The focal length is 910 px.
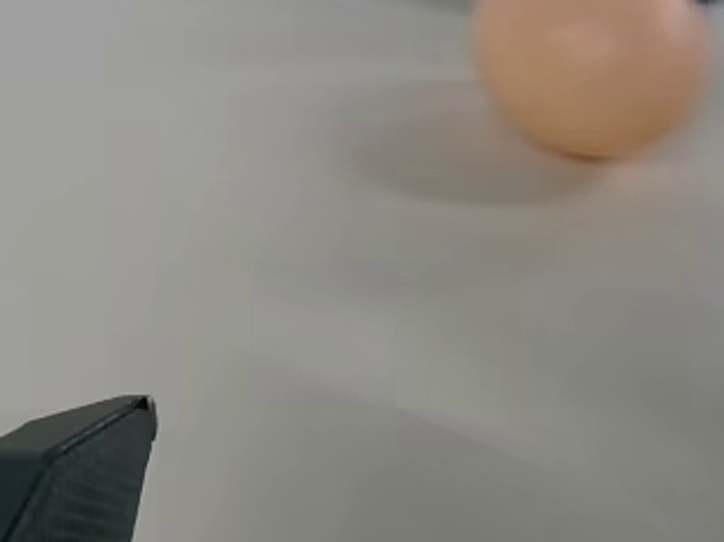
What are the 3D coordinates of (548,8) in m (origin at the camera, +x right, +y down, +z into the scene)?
(0.035, -0.049, 0.176)

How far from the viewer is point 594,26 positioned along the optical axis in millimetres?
172

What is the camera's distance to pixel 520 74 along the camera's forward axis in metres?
0.181

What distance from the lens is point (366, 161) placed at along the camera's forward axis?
0.205 metres

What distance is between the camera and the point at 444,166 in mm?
205

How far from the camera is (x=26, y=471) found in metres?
0.072

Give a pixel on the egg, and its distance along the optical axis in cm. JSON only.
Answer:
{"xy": [589, 47], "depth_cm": 17.2}

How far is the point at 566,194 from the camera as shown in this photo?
19.8 centimetres

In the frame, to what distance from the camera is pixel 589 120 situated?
17.8 centimetres

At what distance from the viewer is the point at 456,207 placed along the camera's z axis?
0.636 feet
